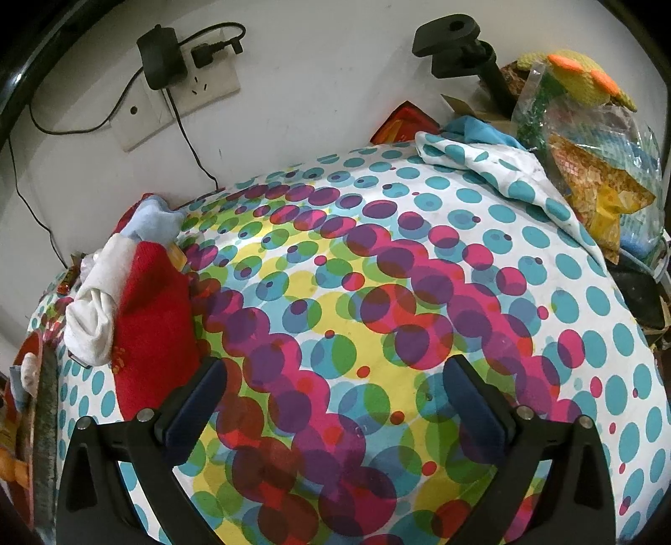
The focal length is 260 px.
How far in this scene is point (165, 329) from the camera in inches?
5.04

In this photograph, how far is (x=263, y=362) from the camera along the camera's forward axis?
139 millimetres

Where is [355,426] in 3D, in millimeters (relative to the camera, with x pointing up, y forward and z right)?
(-65, 108, 10)

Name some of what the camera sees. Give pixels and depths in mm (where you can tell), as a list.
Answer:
- wall socket (185, 101): 198 mm
- crumpled white sock (99, 310)
- red sock (153, 331): 121 mm
- pale blue sock (153, 222): 165 mm
- spotted tablecloth (378, 294): 150 mm

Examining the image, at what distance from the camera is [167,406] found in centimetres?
6.6

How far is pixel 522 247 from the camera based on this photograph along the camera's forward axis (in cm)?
14.4

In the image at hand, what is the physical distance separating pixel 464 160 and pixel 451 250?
0.325 feet

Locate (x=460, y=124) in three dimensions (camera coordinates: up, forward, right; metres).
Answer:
(0.186, 0.230, 0.146)

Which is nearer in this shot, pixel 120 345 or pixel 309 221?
pixel 120 345

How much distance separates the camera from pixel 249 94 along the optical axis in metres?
0.21

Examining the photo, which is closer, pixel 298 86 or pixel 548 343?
pixel 548 343

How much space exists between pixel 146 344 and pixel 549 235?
0.28 metres

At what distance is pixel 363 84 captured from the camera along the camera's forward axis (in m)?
0.22

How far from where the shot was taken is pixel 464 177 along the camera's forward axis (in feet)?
0.67

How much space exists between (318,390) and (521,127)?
12.07 inches

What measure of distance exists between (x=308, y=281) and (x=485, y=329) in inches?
4.39

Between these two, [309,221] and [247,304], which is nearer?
[247,304]

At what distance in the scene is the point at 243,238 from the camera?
0.713 feet
